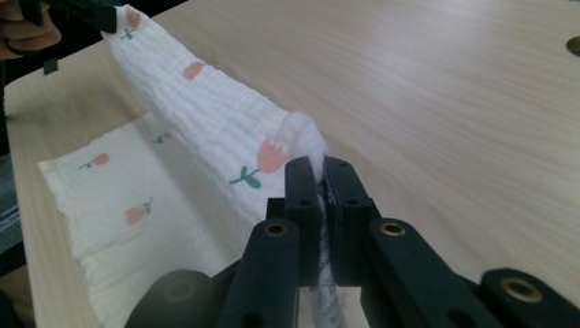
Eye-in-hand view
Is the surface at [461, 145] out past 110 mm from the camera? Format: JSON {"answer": true}
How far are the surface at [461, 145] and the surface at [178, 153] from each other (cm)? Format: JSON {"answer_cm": 25.1}
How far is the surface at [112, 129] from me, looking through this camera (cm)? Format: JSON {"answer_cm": 33.1}
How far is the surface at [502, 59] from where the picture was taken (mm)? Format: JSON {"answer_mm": 299}
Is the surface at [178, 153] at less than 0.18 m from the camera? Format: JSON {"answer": false}
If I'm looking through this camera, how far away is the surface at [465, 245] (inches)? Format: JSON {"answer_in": 7.4}
